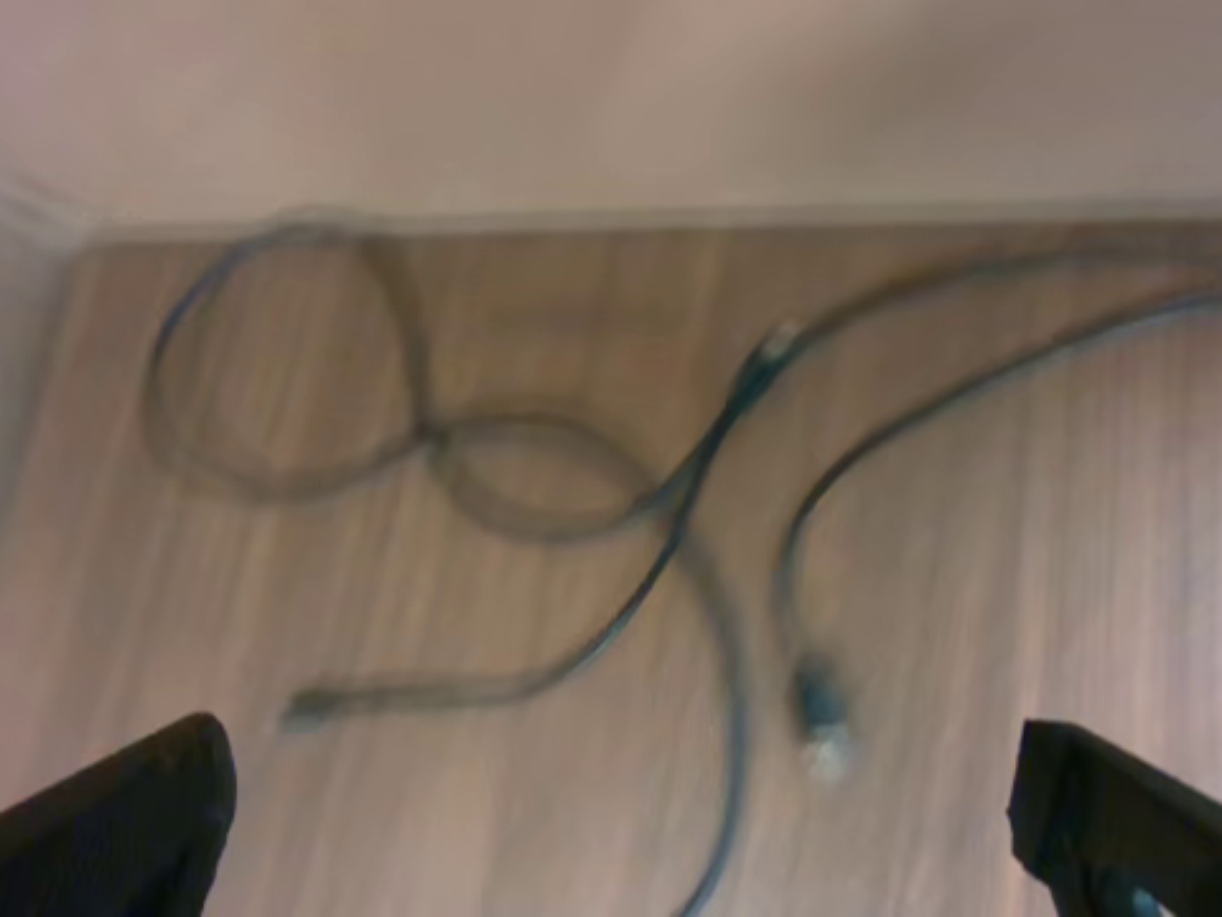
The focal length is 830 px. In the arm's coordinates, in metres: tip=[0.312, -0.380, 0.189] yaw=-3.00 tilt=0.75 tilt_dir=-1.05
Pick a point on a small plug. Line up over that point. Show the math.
Small plug: at (815, 696)
Going straight down, the gripper lands at: (833, 705)
Offset right in the image ≈ -0.006 m
Offset up in the image ≈ 0.003 m
Image right, in the arm's axes = (cos(yaw), sin(yaw)) = (cos(-3.00), sin(-3.00)) = (-0.990, -0.141)
Image up, in the arm's axes = (-sin(yaw), cos(yaw)) = (0.141, -0.990)
Move = offset right × image right + offset up × image up = -0.006 × (-0.990, -0.141) + 0.003 × (0.141, -0.990) = (0.006, -0.002) m
New position = tip + move = (0.312, -0.380) + (0.006, -0.002) = (0.318, -0.382) m
Distance to move = √(0.006² + (-0.002)²) = 0.006 m
Lined up to begin with (within 0.02 m)? 0.006 < 0.02, so yes
